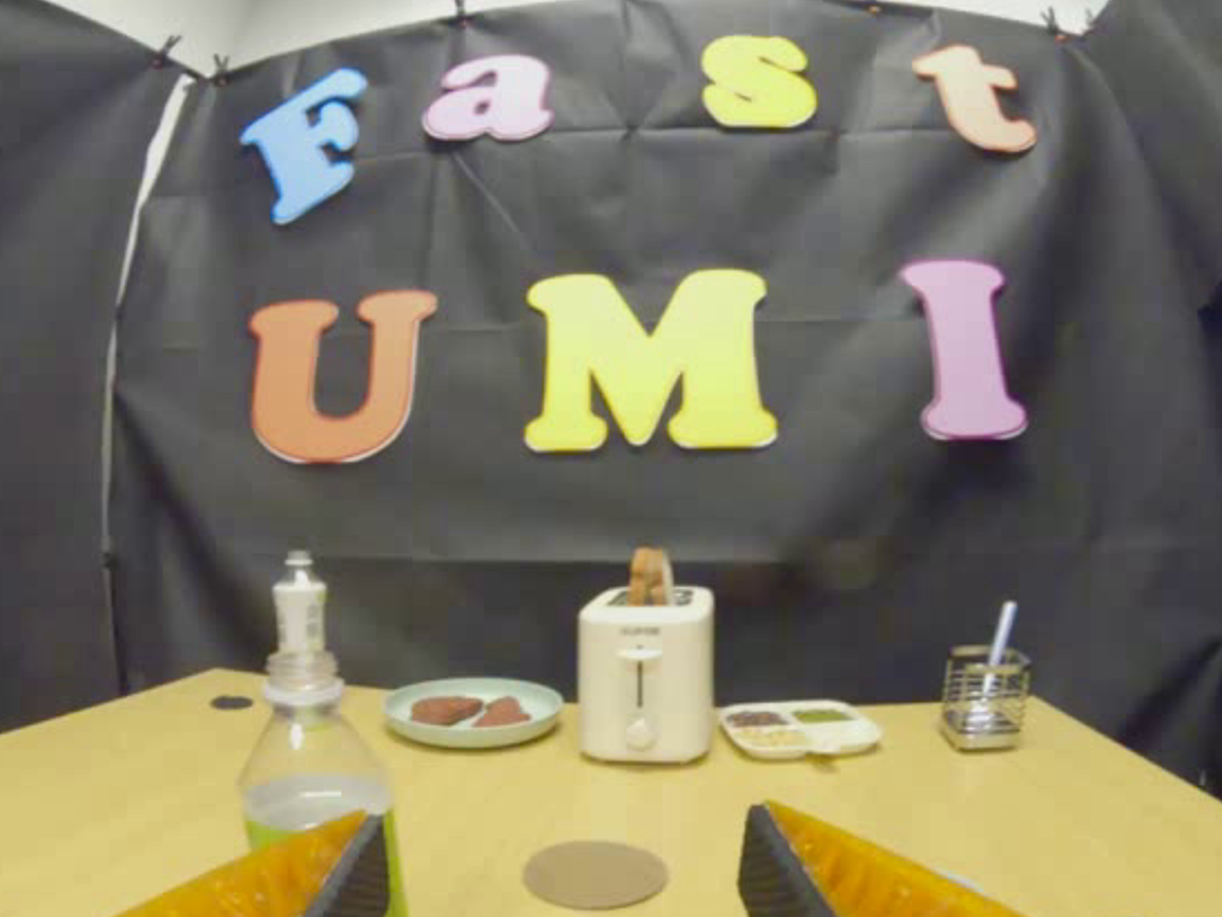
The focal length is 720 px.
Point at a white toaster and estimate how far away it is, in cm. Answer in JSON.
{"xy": [645, 674], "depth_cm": 63.7}
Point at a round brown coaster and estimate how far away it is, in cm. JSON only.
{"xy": [596, 875], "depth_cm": 41.3}
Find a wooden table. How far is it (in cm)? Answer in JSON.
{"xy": [1136, 831], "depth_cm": 36.1}
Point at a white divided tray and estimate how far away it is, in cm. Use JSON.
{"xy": [799, 730], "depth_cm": 67.0}
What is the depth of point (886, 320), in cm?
90.1
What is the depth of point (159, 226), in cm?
103.7
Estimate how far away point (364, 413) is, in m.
1.030
